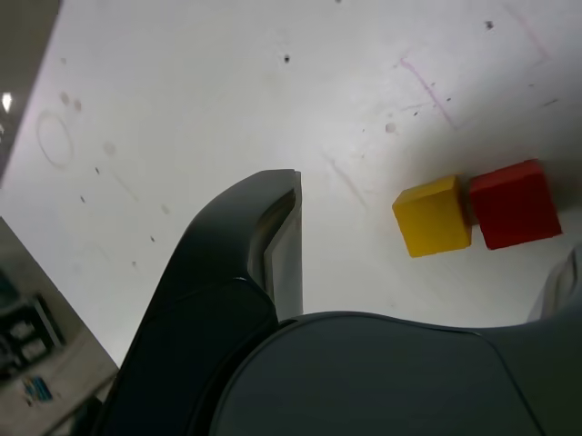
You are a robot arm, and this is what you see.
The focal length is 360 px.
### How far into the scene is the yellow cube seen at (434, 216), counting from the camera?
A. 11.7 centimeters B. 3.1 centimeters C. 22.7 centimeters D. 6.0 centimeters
C.

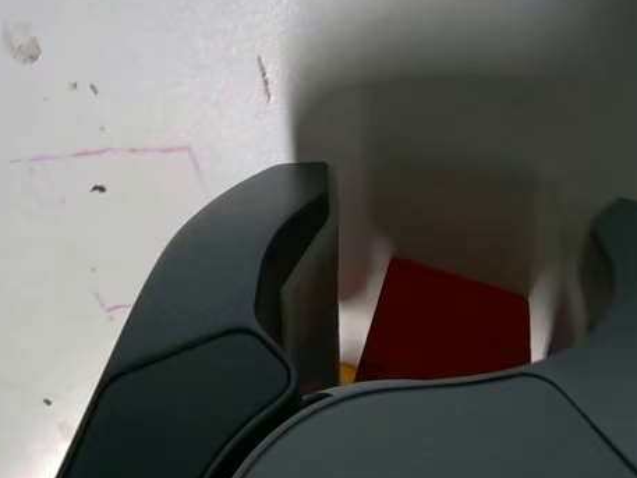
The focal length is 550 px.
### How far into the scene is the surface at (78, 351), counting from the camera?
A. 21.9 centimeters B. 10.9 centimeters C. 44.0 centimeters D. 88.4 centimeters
A.

